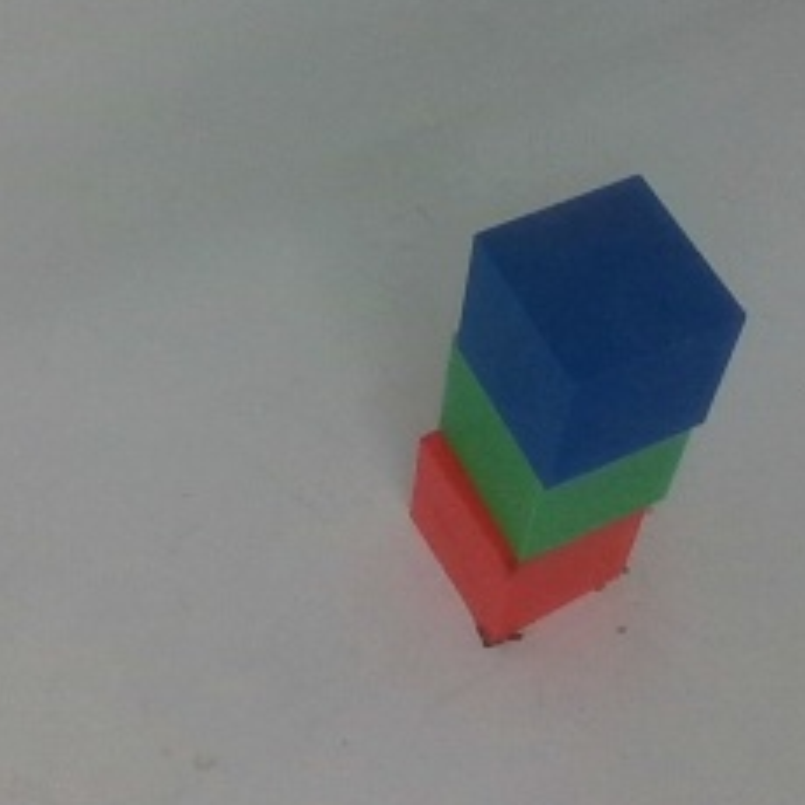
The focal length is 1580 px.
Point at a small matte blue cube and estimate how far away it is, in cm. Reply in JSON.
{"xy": [600, 334], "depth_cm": 38.4}
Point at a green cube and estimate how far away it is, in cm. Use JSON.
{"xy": [544, 512], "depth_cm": 42.9}
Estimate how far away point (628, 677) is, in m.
0.488
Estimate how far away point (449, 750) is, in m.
0.471
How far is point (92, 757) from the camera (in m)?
0.465
